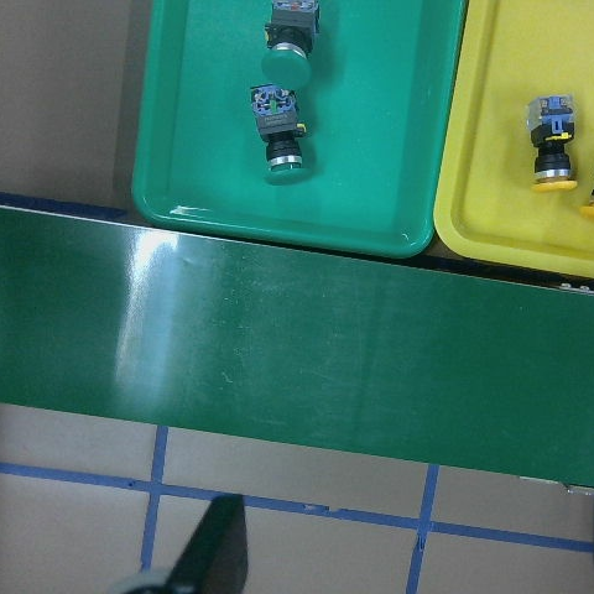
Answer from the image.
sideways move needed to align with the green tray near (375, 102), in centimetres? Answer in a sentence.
In the left-right direction, the green tray near (375, 102) is displaced from the claw by 1.2 cm left.
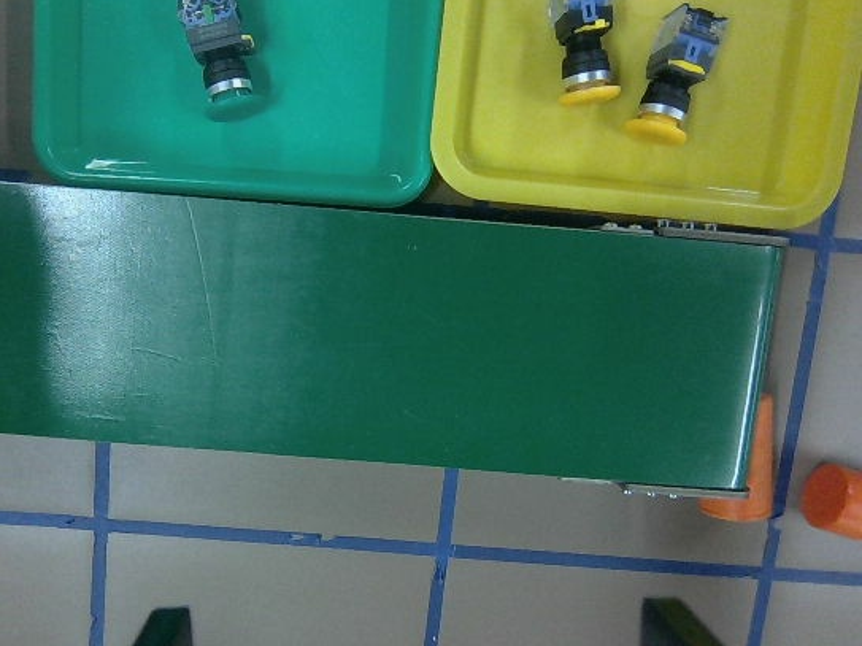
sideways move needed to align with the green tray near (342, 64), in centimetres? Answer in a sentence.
In the left-right direction, the green tray near (342, 64) is displaced from the claw by 2.3 cm left.
